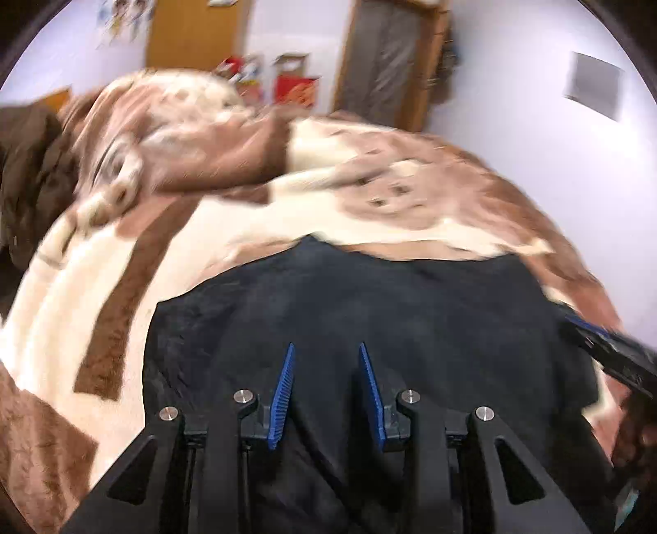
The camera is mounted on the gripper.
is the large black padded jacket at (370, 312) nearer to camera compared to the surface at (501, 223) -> Yes
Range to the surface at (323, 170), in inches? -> 17.8in.
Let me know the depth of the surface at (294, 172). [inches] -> Its depth is about 17.6in.
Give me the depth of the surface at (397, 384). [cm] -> Approximately 8.7cm.
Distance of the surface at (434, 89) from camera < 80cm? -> No
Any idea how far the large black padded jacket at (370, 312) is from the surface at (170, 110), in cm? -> It comes to 50.4cm.
